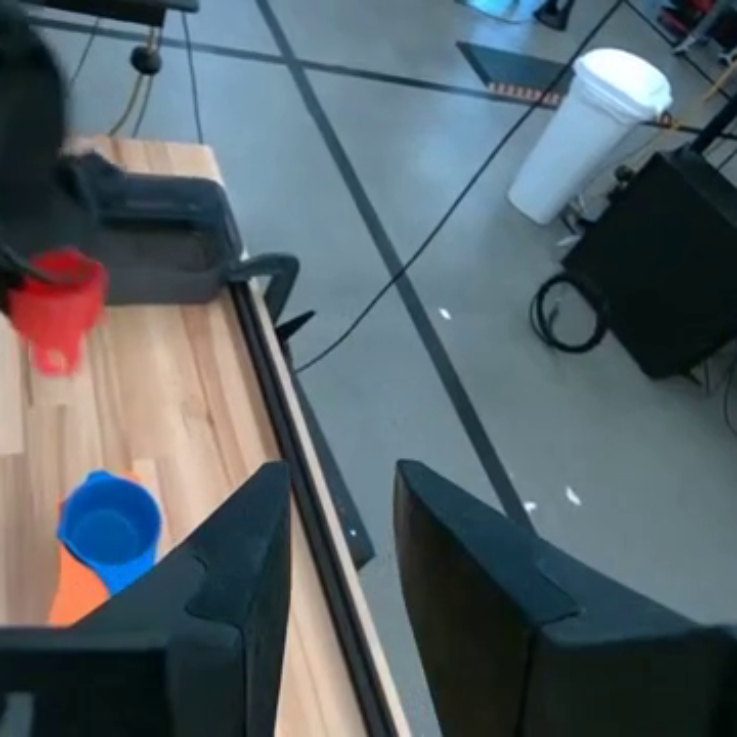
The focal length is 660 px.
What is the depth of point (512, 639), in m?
0.06
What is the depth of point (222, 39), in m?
2.99
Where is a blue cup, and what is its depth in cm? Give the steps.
Position in the image: (111, 523)
Edges: (80, 559), (148, 494)
Size in the image = √((148 - 80)² + (559 - 494)²) = 94 px
Real size ≈ 7.5 cm
Depth = focal length · real size / size in the image = 660 · 7.5 / 94 = 52.7 cm
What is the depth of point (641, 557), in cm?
191.1
